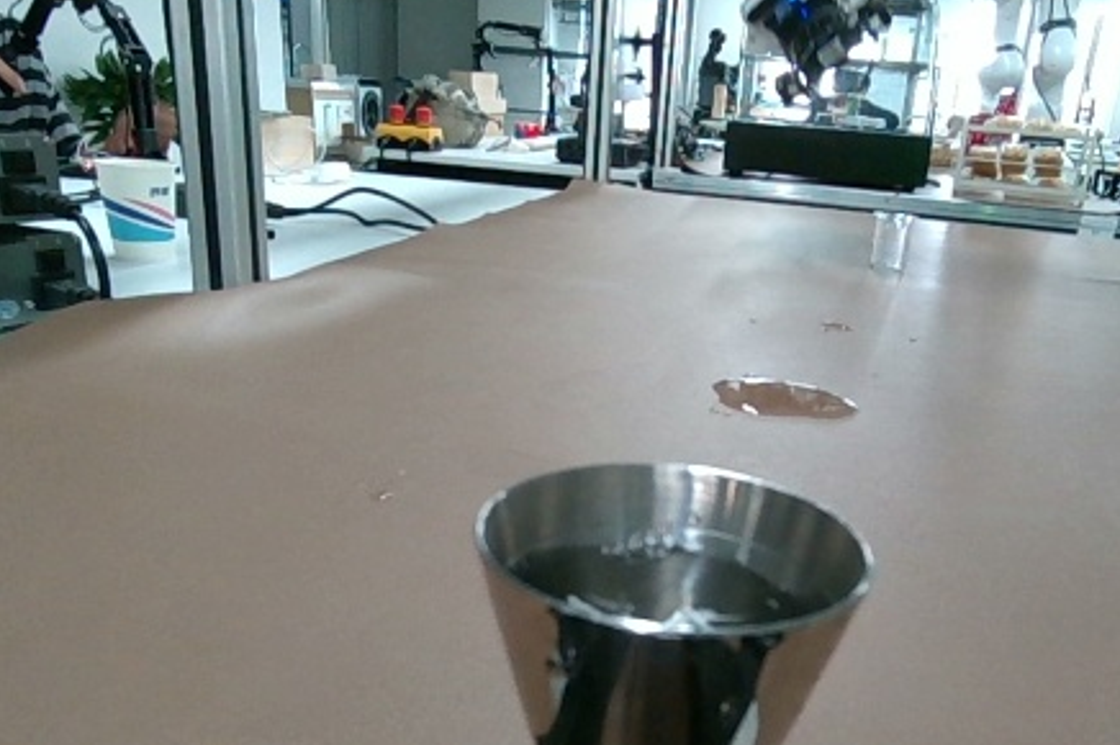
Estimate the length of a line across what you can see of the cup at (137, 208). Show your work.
True span ≈ 8.5 cm
Endpoints: (135, 159), (140, 257)
Apparent span = sqrt((140 - 135)^2 + (257 - 159)^2) = 98 px
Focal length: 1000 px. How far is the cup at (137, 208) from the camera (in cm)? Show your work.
Distance from the camera = focal length * true span / apparent span = 1000 * 8.5 / 98 = 86.7 cm
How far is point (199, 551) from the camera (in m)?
0.360
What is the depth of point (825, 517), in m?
0.123
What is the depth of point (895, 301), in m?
0.956
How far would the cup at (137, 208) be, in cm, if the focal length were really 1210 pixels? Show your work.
Distance from the camera = focal length * true span / apparent span = 1210 * 8.5 / 98 = 104.9 cm
